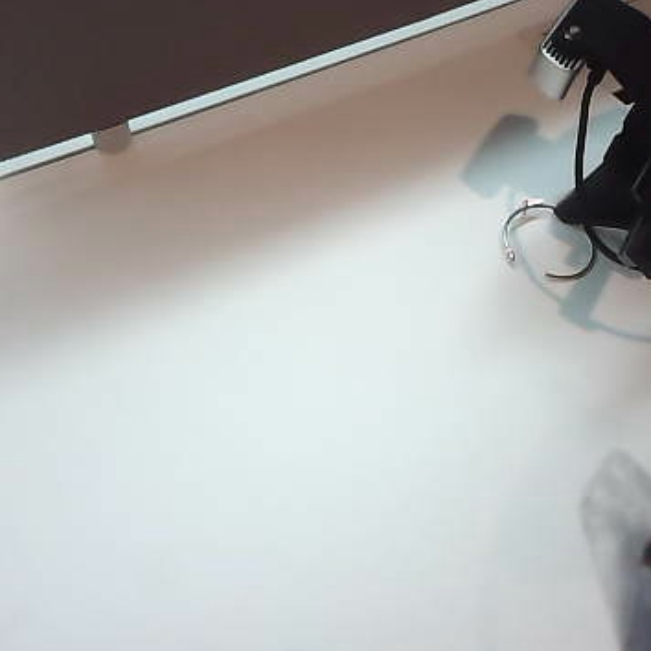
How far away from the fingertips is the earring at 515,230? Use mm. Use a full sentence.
The separation between the fingertips and the earring at 515,230 measures 416 millimeters.
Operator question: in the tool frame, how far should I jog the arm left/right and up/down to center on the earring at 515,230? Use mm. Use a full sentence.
To line the gripper up with the earring at 515,230 in its own frame, it should move 95 millimeters right and 168 millimeters down.
